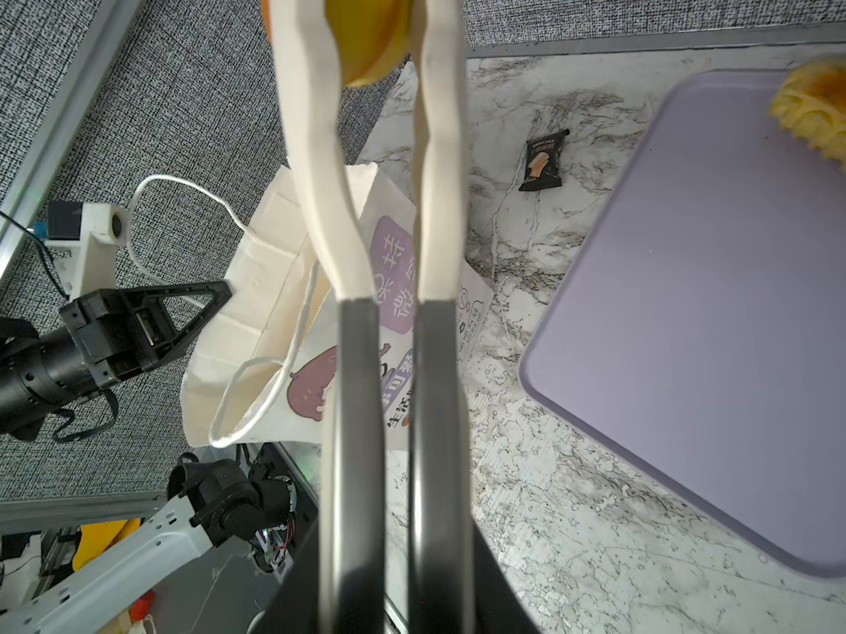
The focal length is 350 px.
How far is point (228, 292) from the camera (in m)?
0.317
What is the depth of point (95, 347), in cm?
26.5
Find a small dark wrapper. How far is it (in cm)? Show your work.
Location: (544, 148)
Endpoints: (539, 189), (547, 135)
Apparent span = √((547 - 539)² + (189 - 135)²) = 55 px
Physical span ≈ 7.0 cm
Distance = focal length × physical span / apparent span = 350 × 7.0 / 55 = 44.5 cm
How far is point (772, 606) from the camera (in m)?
0.265
